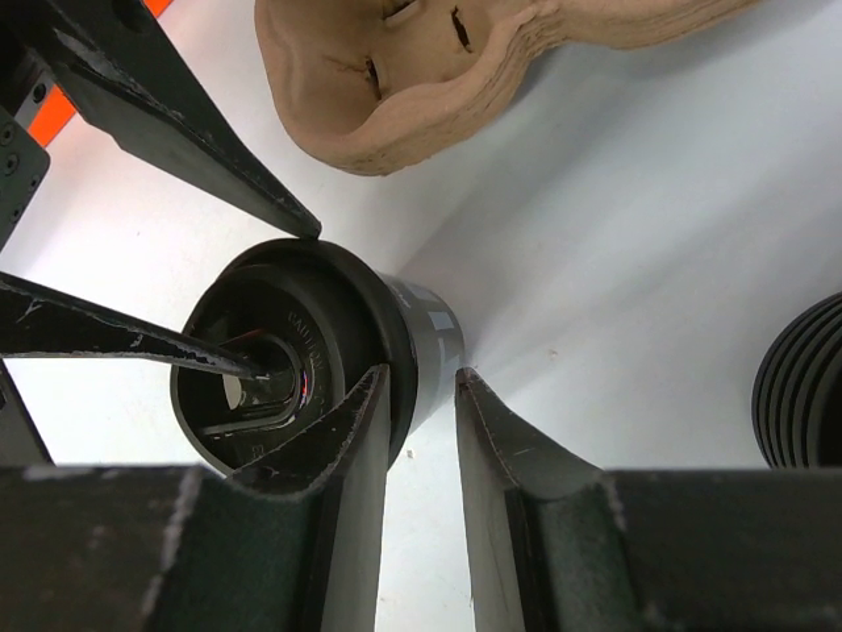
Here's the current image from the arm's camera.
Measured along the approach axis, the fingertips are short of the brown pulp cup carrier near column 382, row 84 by 5.8 in.
